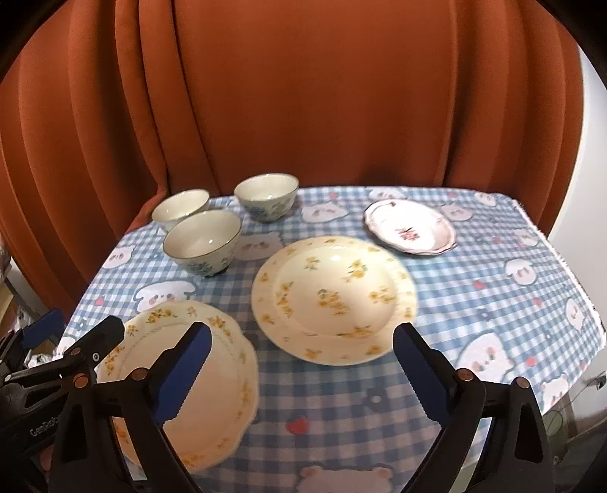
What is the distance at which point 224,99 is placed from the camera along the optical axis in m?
0.390

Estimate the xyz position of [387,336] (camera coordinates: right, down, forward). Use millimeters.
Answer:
(93, 82, 230)

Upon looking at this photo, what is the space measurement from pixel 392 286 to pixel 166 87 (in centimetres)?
56.9

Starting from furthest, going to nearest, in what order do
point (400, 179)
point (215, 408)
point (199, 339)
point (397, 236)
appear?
1. point (400, 179)
2. point (397, 236)
3. point (215, 408)
4. point (199, 339)

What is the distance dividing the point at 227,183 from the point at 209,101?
0.710 ft

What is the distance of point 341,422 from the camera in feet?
0.634

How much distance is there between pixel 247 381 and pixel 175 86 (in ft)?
1.786

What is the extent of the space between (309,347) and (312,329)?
0.042 m

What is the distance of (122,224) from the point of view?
525 mm

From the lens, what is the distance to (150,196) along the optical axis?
0.583 m

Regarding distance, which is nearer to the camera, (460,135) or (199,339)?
(199,339)

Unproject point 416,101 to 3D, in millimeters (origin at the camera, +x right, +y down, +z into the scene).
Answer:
(263, -363, 394)

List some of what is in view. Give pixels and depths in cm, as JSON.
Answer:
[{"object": "round yellow-flower plate", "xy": [334, 296], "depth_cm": 31.1}, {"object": "curtain", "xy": [304, 95], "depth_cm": 40.2}, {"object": "checked cloth", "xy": [493, 303], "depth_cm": 27.8}]

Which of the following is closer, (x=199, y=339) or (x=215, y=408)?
(x=199, y=339)

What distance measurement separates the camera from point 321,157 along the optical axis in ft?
1.687

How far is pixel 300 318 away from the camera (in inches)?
11.08

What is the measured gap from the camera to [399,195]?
21.11 inches

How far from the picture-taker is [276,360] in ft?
0.823
